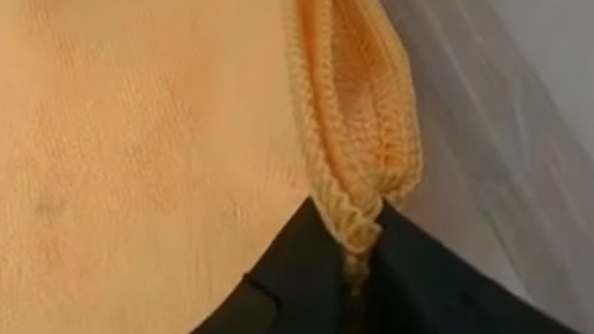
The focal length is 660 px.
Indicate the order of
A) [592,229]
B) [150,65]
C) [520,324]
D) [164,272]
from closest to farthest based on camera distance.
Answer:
[520,324] < [592,229] < [164,272] < [150,65]

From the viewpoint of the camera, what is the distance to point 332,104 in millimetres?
118

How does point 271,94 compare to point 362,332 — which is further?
point 271,94

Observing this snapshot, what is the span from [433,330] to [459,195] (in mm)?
73

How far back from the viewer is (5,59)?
0.187 meters

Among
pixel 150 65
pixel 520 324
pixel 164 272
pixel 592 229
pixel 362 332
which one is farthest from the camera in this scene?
pixel 150 65

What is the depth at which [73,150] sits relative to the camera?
6.51 inches

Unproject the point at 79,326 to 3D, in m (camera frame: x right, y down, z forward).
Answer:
(-0.048, 0.035, 0.147)

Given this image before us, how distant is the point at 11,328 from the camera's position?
0.152 metres

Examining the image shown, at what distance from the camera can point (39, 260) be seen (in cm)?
15.6

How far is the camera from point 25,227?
16.1cm

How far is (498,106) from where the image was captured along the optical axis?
0.139 metres

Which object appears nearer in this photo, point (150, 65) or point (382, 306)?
point (382, 306)

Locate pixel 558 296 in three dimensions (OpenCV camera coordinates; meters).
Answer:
(0.048, 0.023, 0.122)

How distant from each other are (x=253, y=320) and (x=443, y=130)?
87 millimetres

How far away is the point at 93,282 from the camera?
0.150 metres

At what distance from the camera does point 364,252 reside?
0.090m

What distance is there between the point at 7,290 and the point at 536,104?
128 mm

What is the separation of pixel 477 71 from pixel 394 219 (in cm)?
6.2

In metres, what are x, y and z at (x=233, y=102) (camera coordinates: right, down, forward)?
(-0.015, -0.015, 0.155)

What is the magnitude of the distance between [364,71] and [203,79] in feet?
0.143

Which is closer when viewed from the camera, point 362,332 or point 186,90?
point 362,332
